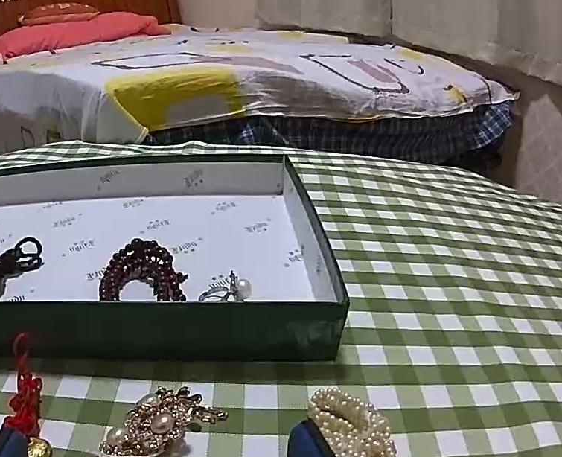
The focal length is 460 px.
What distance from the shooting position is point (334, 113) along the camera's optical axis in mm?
874

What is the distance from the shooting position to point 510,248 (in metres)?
0.36

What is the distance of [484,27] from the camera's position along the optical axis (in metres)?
1.39

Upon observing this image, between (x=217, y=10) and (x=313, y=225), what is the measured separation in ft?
8.61

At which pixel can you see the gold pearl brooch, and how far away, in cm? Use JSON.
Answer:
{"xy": [147, 432], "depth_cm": 15.5}

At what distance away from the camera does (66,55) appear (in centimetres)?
157.9

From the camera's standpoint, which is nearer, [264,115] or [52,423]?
[52,423]

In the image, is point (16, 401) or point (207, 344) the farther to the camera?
point (207, 344)

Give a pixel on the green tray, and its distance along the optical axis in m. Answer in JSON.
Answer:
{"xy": [80, 331], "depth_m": 0.191}

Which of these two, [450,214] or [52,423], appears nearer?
[52,423]

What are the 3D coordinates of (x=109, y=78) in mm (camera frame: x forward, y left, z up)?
(613, 234, 228)

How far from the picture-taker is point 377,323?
9.83 inches

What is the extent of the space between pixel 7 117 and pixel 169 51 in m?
0.43

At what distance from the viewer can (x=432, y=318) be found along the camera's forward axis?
10.22 inches

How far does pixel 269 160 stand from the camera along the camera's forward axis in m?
0.39

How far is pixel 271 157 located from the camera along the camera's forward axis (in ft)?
1.26

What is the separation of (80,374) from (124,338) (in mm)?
30

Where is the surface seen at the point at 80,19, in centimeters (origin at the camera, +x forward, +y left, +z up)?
(201.2, 92.6, 111.9)

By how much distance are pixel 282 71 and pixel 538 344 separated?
660 mm
